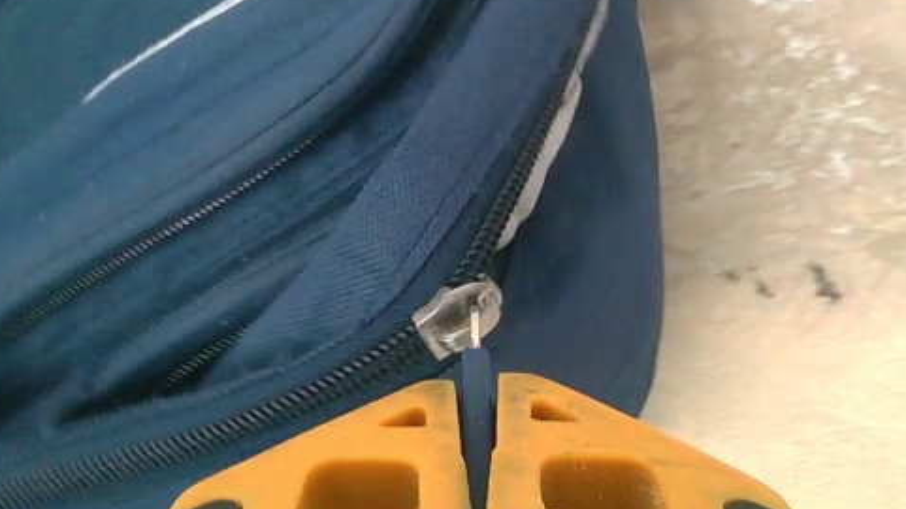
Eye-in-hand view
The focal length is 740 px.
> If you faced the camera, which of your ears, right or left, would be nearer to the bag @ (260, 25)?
right
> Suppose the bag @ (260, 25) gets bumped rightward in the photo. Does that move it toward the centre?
yes
